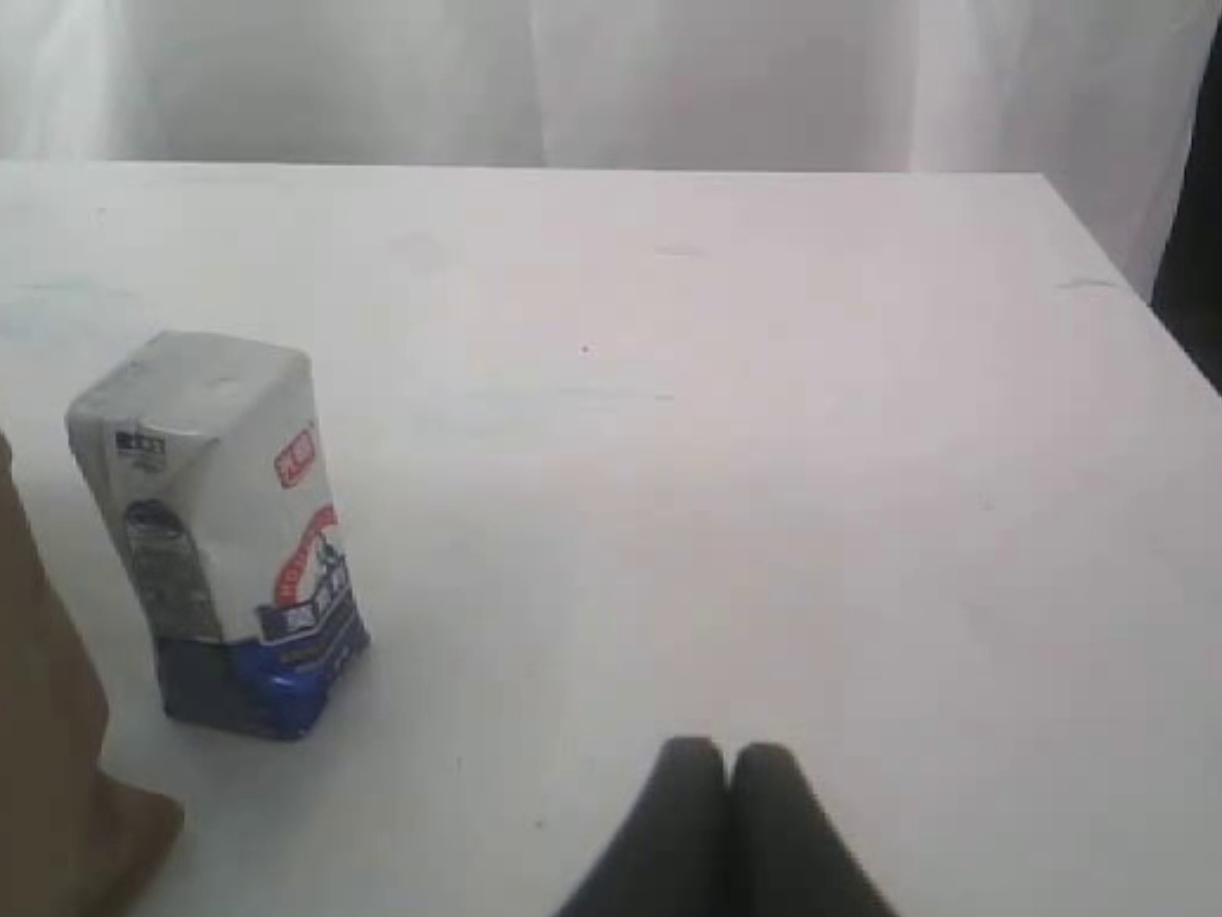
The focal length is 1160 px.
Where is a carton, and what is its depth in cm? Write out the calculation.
Location: (223, 532)
Edge pixels: (174, 332), (260, 737)
Span in pixels = sqrt((260 - 174)^2 + (737 - 332)^2) = 414 px
True span: about 11.6 cm
Distance from the camera = focal length * true span / span in pixels = 1160 * 11.6 / 414 = 32.5 cm
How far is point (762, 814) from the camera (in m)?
0.099
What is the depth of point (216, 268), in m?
0.594
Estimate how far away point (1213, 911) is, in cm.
30.1
